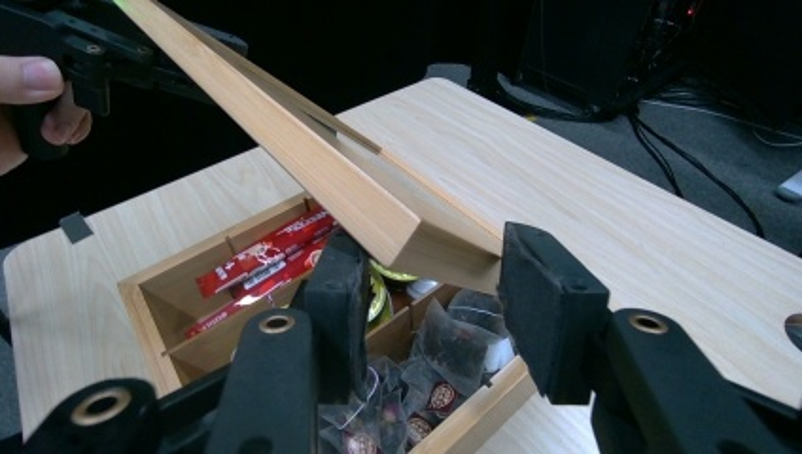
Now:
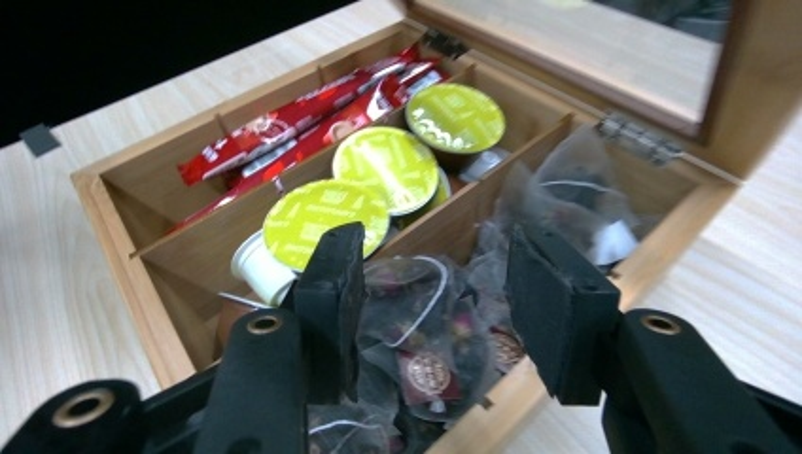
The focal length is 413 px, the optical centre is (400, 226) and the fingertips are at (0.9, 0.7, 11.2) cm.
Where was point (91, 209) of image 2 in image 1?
[133, 313]
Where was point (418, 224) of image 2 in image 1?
[372, 333]
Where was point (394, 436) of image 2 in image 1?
out of view
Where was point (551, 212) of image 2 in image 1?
[459, 331]
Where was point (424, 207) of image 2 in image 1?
[376, 319]
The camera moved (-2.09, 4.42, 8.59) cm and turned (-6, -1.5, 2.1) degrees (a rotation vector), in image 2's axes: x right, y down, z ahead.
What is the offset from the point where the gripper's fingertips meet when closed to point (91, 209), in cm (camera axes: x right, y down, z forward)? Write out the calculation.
Match in image 1: (133, 313)
Lens distortion: small
Corrected for the turn = (133, 313) rotated by (6, 1.5, -2.1) degrees = (155, 277)
Shift in y = 277 - 209 = 68 px
Pixels from centre = 277 - 226 = 51 px
Depth = (focal length * move down - pixels from centre * move ahead) / shift = (413 * 4.42 - 51 * 8.59) / 68 = (1825.46 - 438.09) / 68 = 1387.37 / 68 = 20.4 cm
Right of the camera = (x - centre x) * depth / focal length = (91 - 400) * 20.4 / 413 = -15.3 cm
Down from the camera = (y - centre y) * depth / focal length = (209 - 226) * 20.4 / 413 = -0.8 cm
Offset = (right, down, depth) - fingertips = (-15.3, -0.8, 20.4) - (0.9, 0.7, 11.2) = (-16.2, -1.5, 9.2) cm
Between the fingers? no
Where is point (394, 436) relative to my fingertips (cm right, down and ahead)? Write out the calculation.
Match in image 1: out of view, so can't triangulate
Depth by eye: about 13.9 cm
Right of the camera = (x - centre x) * depth / focal length = (394 - 400) * 13.9 / 413 = -0.2 cm
Down from the camera = (y - centre y) * depth / focal length = (436 - 226) * 13.9 / 413 = 7.1 cm
Offset = (right, down, depth) - fingertips = (-0.2, 7.1, 13.9) - (0.9, 0.7, 11.2) = (-1.1, 6.4, 2.7) cm
Between the fingers? no
